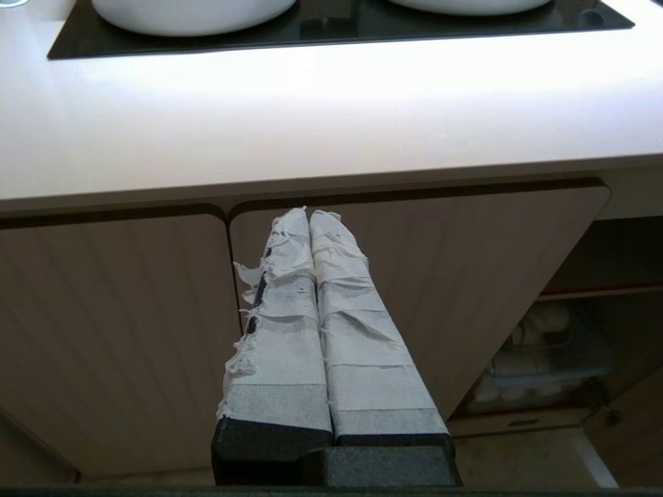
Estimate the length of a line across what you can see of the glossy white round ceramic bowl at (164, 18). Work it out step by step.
Actual span ≈ 25.0 cm
Endpoints: (103, 18), (273, 18)
Span in pixels = 273 - 103 = 170 px
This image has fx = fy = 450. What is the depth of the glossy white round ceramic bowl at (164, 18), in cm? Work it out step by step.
Distance = focal length × actual span / span in pixels = 450 × 25.0 / 170 = 66.2 cm
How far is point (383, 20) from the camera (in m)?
0.676
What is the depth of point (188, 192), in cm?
43.7
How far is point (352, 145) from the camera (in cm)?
46.8
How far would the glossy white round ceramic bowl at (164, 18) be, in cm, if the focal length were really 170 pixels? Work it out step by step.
Distance = focal length × actual span / span in pixels = 170 × 25.0 / 170 = 25.0 cm
